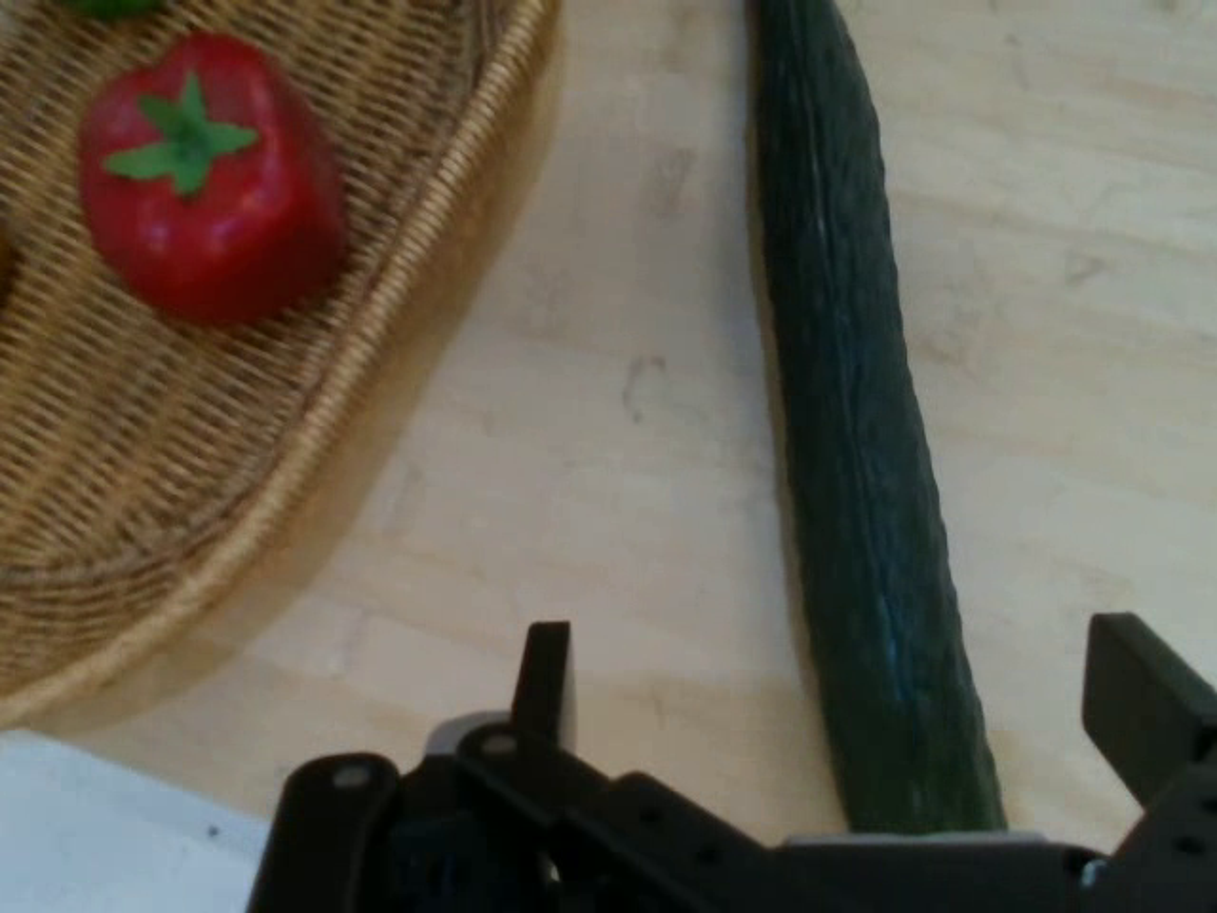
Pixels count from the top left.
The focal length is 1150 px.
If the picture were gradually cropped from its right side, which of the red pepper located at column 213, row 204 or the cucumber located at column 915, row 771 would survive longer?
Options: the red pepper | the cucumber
the red pepper
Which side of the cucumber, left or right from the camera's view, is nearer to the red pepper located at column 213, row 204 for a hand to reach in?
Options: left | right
left
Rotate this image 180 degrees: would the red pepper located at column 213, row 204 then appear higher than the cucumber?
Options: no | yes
no
